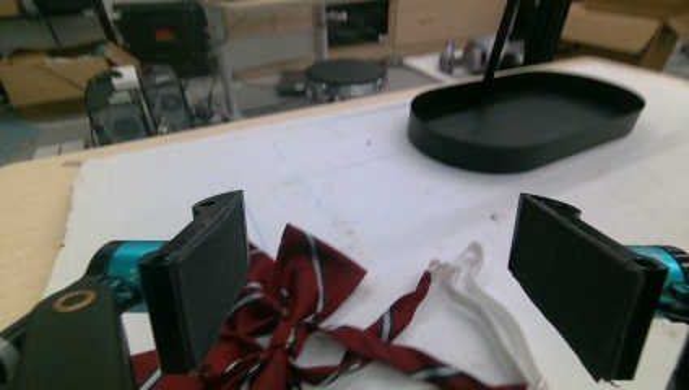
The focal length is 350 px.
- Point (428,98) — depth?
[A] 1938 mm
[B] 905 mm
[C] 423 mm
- [C] 423 mm
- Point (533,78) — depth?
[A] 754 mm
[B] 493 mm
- [B] 493 mm
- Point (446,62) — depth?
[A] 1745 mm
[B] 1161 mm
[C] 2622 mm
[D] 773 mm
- [C] 2622 mm
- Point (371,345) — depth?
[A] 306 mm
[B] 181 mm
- [B] 181 mm
